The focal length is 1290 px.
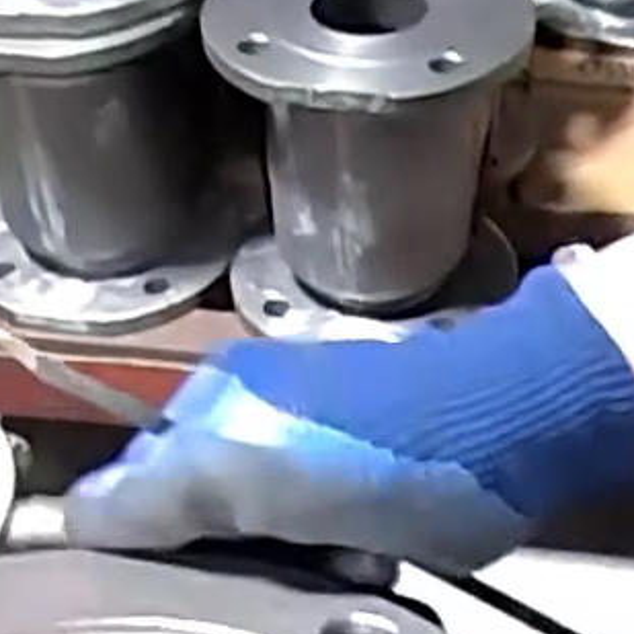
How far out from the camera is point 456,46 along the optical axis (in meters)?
0.670

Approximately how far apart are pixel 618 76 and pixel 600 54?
1.44 inches

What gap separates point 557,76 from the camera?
103.9 centimetres

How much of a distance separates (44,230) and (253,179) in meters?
0.185

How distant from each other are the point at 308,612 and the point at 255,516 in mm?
27

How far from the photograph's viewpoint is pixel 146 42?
0.697m

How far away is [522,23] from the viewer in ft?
2.249

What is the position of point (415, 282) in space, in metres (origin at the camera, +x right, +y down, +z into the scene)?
(0.059, -0.021, 0.776)

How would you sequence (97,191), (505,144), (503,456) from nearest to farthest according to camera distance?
(503,456) → (97,191) → (505,144)

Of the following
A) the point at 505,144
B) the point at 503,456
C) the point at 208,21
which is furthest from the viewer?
the point at 505,144

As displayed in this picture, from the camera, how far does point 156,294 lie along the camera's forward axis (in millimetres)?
827

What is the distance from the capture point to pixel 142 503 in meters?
0.321

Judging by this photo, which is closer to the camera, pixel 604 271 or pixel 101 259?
pixel 604 271

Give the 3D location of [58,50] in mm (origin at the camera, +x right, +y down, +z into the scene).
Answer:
(-134, -139, 685)

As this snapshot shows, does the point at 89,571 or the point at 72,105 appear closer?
the point at 89,571

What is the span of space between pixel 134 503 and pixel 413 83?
0.382 meters

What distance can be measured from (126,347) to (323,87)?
0.786ft

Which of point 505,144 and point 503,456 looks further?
point 505,144

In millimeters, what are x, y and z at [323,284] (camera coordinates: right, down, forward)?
(4, -20, 787)

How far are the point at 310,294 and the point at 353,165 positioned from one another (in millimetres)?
116

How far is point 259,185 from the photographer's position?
94.8cm

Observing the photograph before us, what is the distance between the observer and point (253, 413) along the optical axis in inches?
12.30

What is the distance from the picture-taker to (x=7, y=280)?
829 millimetres
